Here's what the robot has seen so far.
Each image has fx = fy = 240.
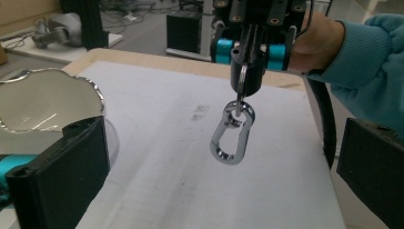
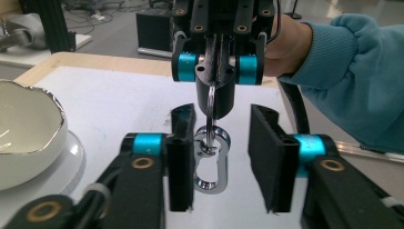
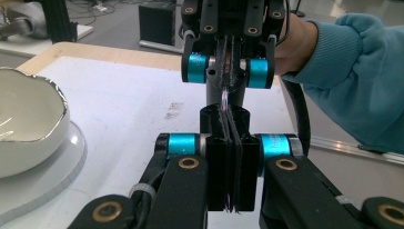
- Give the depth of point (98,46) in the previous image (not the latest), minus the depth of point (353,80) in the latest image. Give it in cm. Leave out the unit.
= 192.0
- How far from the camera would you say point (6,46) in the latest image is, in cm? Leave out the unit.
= 174.1
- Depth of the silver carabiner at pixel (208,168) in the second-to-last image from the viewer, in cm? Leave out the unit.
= 33.7
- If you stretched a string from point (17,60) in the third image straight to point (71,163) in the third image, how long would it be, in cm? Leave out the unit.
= 188.0
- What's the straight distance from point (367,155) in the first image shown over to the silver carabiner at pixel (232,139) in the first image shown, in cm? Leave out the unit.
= 31.2
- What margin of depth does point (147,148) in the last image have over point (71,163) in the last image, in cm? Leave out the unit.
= 5.1
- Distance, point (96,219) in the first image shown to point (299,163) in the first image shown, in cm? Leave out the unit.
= 28.2
